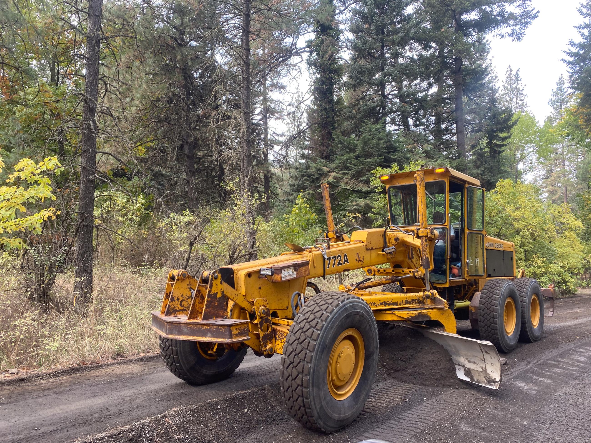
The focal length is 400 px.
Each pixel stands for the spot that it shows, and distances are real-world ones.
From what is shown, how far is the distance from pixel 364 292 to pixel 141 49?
41.9ft

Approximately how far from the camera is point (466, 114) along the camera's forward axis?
21.9 m

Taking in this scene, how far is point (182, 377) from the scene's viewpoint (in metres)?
4.52

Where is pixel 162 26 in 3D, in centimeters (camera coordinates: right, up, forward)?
(-493, 721, 1471)

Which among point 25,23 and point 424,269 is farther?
point 25,23

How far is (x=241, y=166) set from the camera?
1411 cm

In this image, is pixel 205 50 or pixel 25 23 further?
pixel 205 50

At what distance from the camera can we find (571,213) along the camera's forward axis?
16.8 m

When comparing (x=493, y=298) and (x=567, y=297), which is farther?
(x=567, y=297)

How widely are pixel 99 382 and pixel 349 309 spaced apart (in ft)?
10.9

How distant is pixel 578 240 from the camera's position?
16906 mm

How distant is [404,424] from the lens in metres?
3.74

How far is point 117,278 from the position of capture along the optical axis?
9.16 m

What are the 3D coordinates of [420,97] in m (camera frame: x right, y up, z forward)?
(6.06, 6.03, 19.25)

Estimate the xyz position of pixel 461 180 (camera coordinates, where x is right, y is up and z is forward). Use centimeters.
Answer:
(270, 67, 647)

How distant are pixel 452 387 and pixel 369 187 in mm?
12582

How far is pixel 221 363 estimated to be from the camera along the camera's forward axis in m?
4.78

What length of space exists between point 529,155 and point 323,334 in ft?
149

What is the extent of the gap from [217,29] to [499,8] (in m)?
14.9

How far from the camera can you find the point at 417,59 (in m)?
20.2

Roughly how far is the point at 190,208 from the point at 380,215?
7937 mm

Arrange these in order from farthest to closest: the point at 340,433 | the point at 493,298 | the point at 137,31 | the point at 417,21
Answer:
1. the point at 417,21
2. the point at 137,31
3. the point at 493,298
4. the point at 340,433

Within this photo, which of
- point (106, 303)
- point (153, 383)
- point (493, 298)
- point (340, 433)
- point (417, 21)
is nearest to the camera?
point (340, 433)
